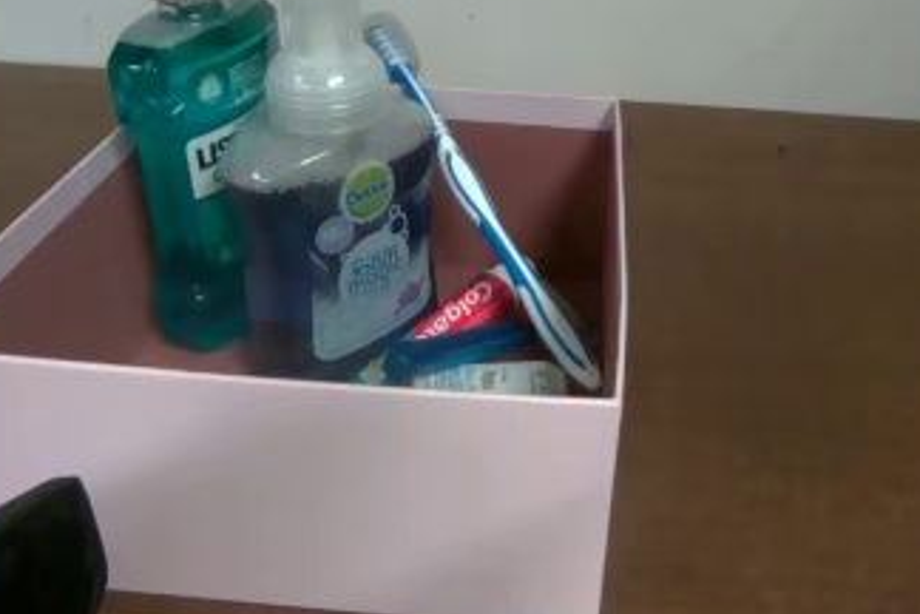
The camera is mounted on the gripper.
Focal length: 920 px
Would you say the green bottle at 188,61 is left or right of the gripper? left
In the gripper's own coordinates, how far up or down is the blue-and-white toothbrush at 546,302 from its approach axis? 113 mm down
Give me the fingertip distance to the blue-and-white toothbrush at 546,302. approx. 257 mm
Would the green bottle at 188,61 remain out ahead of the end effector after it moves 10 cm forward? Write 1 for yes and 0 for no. 1
